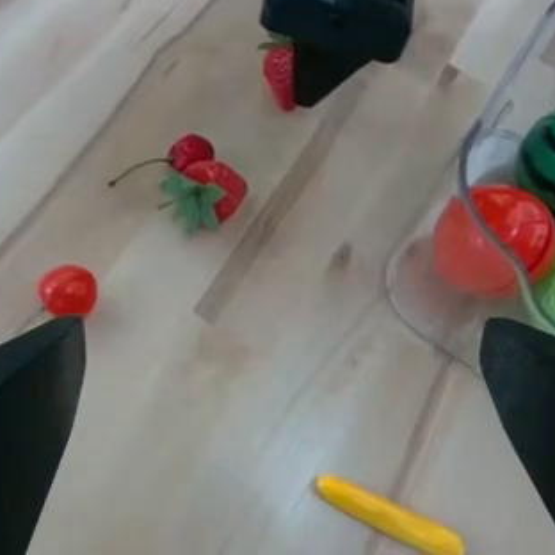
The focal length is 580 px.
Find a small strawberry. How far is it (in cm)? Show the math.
Location: (207, 191)
Endpoints: (177, 211), (235, 173)
Size in pixels = √((235 − 177)² + (211 − 173)²) = 69 px
Actual size ≈ 3.3 cm
Depth = focal length × actual size ÷ size in pixels = 580 × 3.3 ÷ 69 = 27.7 cm
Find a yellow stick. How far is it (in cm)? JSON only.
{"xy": [374, 509], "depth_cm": 24.1}
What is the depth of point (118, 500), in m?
0.24
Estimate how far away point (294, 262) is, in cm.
29.0
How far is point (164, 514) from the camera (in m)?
0.24
